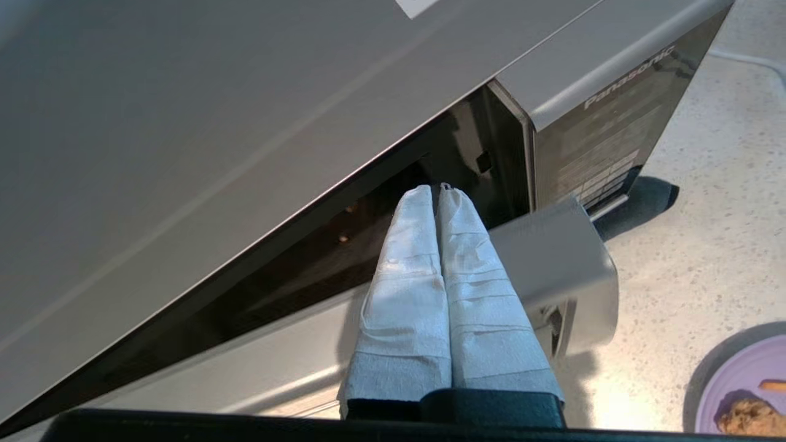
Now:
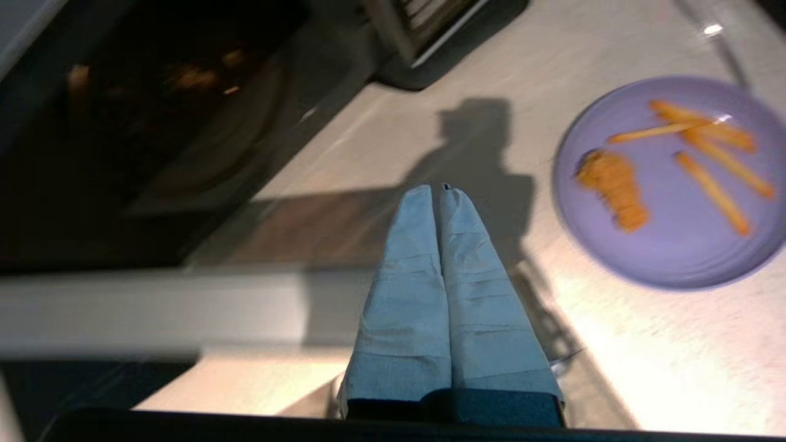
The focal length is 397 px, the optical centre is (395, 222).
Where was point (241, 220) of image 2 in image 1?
hidden
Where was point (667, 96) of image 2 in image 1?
out of view
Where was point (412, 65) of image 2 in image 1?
hidden
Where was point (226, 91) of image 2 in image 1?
[340, 238]
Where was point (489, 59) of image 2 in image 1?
[617, 254]
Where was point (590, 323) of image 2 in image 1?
out of view
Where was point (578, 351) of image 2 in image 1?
out of view
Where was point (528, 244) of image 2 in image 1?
out of view
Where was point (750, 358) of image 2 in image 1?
out of view
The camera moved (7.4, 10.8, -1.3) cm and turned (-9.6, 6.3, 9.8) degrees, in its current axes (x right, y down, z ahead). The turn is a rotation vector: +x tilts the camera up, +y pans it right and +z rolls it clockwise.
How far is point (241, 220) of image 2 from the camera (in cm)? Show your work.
In image 1: hidden, so can't triangulate
Depth ≈ 48.7 cm
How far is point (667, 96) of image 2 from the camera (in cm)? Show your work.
In image 1: out of view, so can't triangulate
Depth ≈ 37.5 cm
